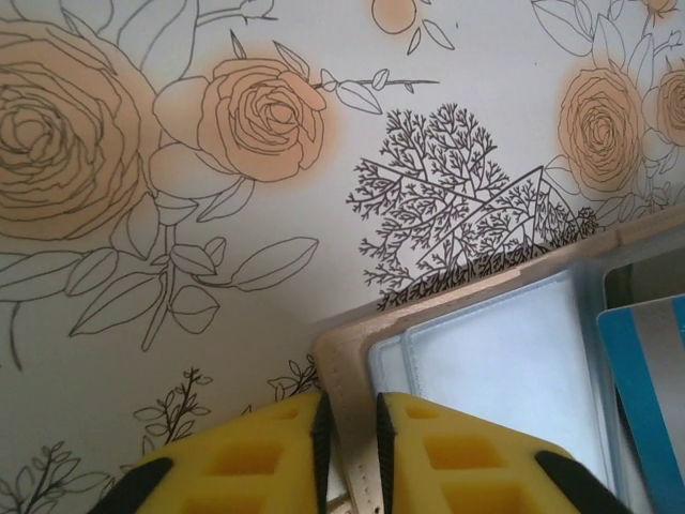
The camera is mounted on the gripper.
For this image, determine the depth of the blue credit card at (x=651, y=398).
4.4 inches.
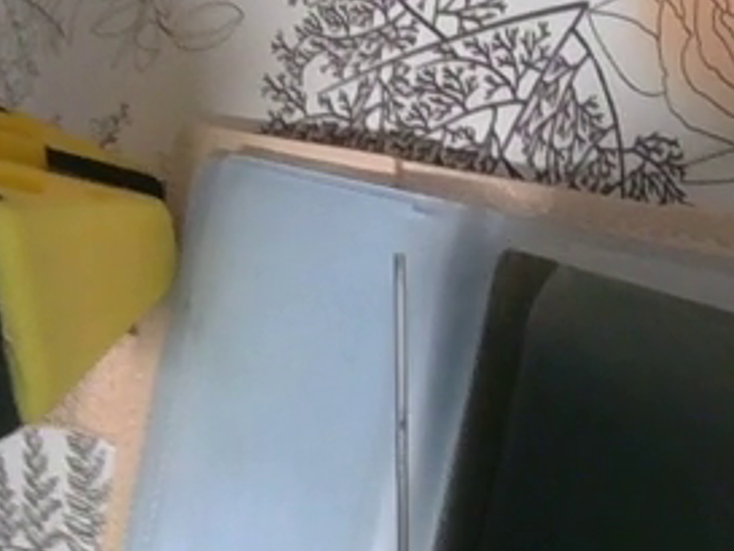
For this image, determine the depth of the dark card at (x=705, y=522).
4.3 inches.
